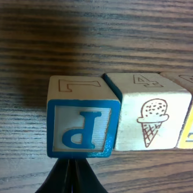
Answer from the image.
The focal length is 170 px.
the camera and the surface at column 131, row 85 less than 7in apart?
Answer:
yes
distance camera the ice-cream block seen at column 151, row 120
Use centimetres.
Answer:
8cm
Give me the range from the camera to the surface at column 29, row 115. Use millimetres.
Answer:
98mm
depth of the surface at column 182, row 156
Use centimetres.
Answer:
14cm
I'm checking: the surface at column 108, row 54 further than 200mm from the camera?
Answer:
no
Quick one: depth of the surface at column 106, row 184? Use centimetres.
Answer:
14cm
